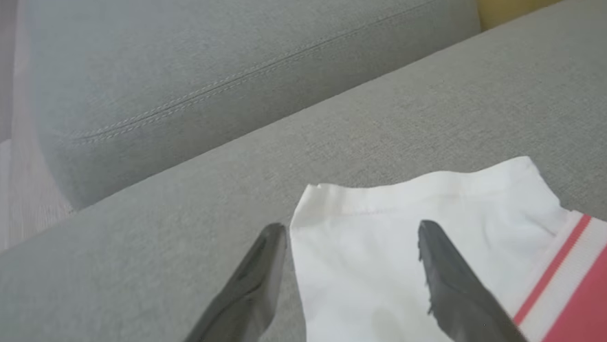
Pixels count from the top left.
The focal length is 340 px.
Prompt: Tell me the distance from the viewpoint to the surface at 126,27.
A) 7.9 in
B) 15.6 in
Response: B

Prompt: How far off is the surface at 447,174 from whoever took this picture?
A) 4.6 in
B) 7.0 in
Response: B

Prompt: Using depth, how far is the surface at 447,174 from the surface at 478,23?
A) 14.9 in
B) 8.6 in
C) 5.0 in
Response: A

Prompt: camera to the surface at 478,23 distance pls
A) 17.7 in
B) 38.8 in
Response: A

Prompt: Depth reading at the surface at 256,82?
A) 7.3 in
B) 28.1 in
C) 14.4 in
Response: C

Prompt: Is it the surface at 145,217 or the surface at 383,200 that's farther from the camera?
A) the surface at 145,217
B) the surface at 383,200
Response: A

Prompt: How far away does the surface at 209,228 sit from the point where this was shot?
A) 7.8 in
B) 16.0 in
Response: A

